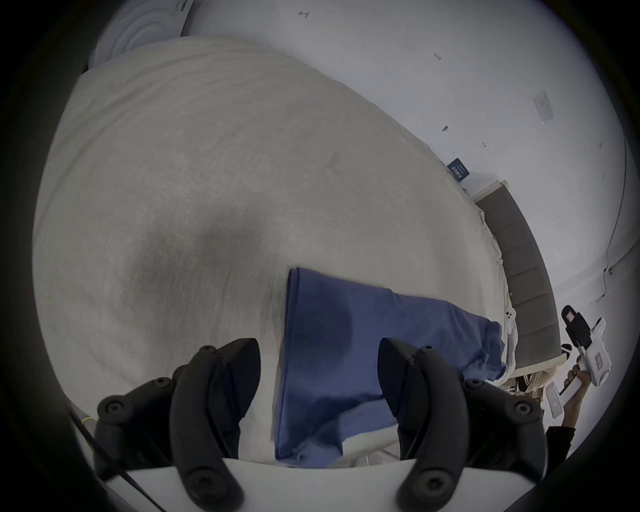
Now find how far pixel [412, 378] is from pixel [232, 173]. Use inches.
8.4
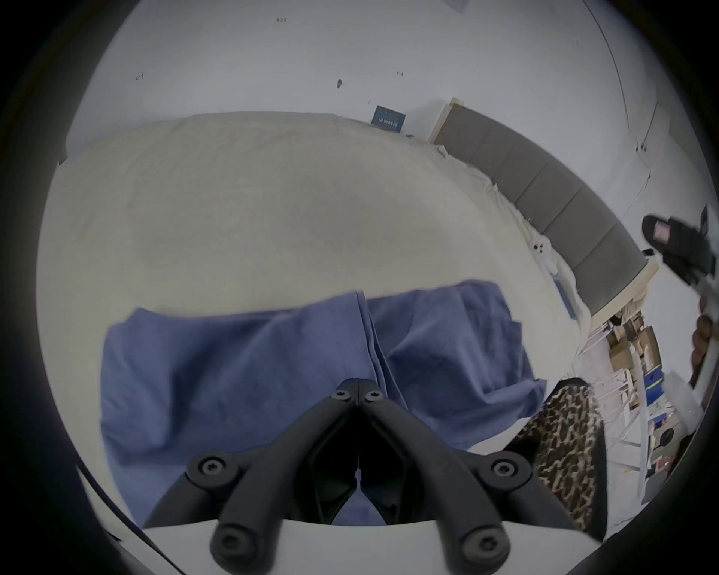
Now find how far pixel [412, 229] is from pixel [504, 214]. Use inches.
17.8
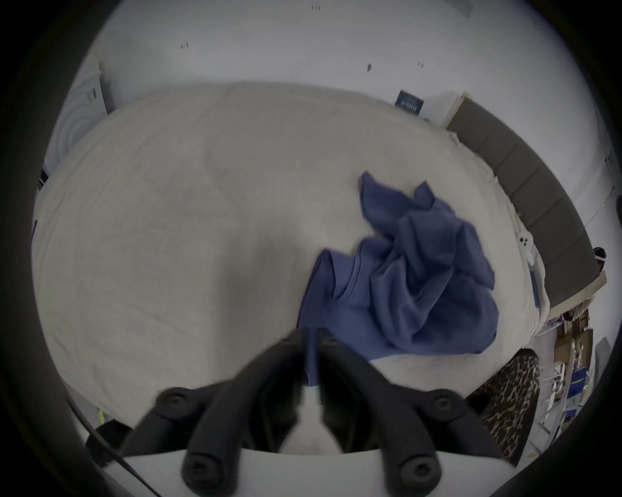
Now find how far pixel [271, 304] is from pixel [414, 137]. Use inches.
25.4
